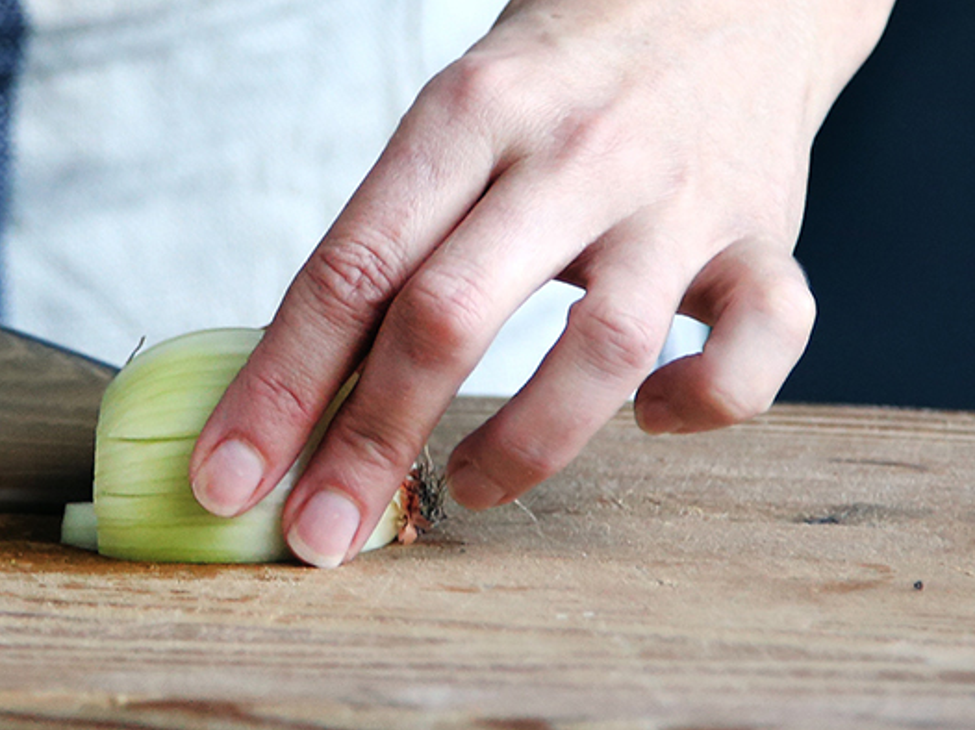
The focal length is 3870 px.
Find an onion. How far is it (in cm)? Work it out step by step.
Position in the image: (162, 464)
Edges: (99, 419), (388, 543)
Size in the image = sqrt((388 - 99)^2 + (543 - 419)^2) = 314 px
Physical size ≈ 6.6 cm
Depth = focal length * physical size / size in the image = 3870 * 6.6 / 314 = 81.3 cm
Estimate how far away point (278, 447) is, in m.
0.788
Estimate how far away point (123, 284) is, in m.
1.013
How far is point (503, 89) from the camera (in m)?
0.797
